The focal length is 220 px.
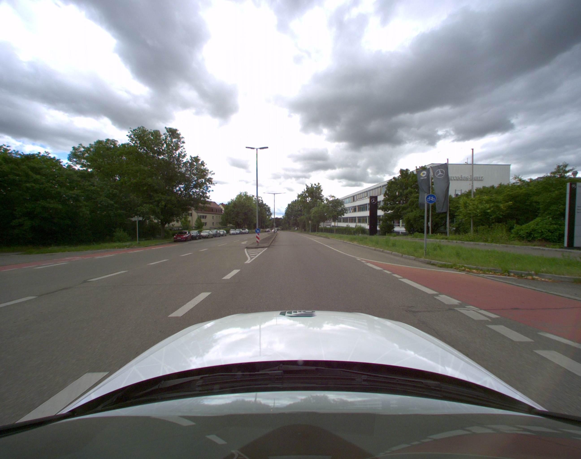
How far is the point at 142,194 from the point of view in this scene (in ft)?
101

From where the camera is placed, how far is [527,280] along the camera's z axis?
19.3 feet

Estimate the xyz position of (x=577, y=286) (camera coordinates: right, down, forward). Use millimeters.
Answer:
(6650, 1363, 5104)

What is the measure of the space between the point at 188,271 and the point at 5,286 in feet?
16.6

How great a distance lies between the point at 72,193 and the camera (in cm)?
2133

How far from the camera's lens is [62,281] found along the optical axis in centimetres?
705

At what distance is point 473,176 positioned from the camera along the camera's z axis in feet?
121

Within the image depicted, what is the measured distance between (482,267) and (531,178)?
15.6 m

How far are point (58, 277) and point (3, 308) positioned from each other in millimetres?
3776

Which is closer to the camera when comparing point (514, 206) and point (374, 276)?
point (374, 276)

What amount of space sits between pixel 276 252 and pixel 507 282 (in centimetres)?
1050

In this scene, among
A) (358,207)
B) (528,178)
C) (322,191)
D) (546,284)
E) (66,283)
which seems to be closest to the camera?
(546,284)

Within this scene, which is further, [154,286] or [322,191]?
[322,191]

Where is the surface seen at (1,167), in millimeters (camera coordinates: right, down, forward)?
(-25866, -5259, 19176)

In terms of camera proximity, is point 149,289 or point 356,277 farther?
point 356,277

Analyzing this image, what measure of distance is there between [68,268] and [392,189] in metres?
34.5

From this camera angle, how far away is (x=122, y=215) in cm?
2697

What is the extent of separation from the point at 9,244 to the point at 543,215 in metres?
41.5

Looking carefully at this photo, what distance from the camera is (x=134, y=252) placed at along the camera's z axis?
1583cm

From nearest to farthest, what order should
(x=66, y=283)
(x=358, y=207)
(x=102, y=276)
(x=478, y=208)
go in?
(x=66, y=283) → (x=102, y=276) → (x=478, y=208) → (x=358, y=207)

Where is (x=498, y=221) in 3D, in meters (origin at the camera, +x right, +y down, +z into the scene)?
(15.23, -0.46, 16.21)

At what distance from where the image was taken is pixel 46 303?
4.86 m

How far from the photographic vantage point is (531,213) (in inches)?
607
